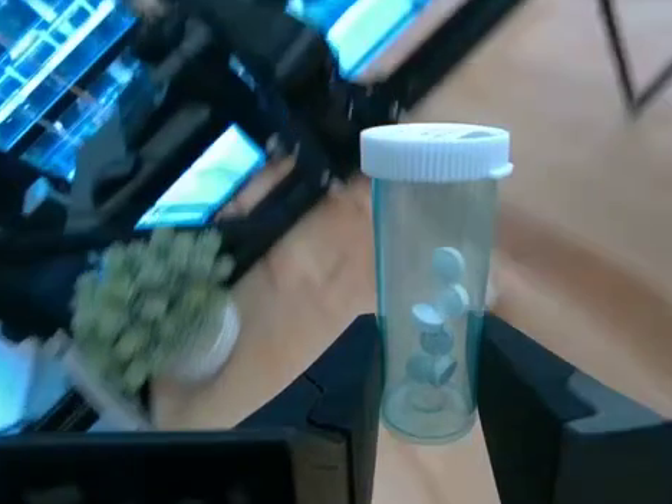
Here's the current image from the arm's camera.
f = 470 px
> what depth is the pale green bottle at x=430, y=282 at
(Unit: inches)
3.5 in.
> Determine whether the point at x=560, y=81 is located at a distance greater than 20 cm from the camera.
Yep
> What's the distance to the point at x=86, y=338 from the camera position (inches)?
Around 16.2 in.
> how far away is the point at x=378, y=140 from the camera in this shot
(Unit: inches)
I'd estimate 3.3 in.
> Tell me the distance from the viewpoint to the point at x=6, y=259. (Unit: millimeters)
That's 458 mm.
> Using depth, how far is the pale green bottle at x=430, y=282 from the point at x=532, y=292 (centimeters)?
About 24.6 cm, straight-line.
